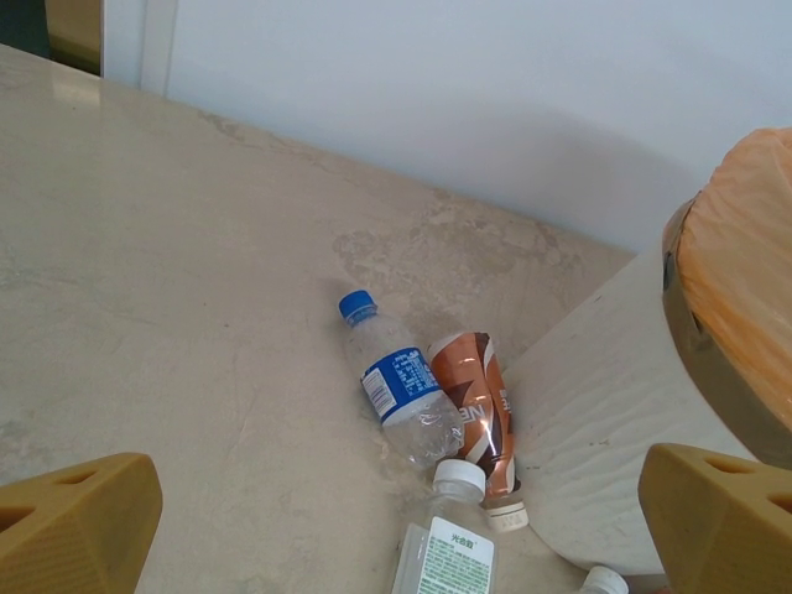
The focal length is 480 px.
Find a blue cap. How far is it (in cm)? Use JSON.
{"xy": [359, 300], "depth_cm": 42.4}
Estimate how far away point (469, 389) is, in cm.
40.3
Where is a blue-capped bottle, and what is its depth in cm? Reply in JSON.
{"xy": [422, 421], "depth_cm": 36.5}
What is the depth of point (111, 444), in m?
0.312
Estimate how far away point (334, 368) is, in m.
0.418
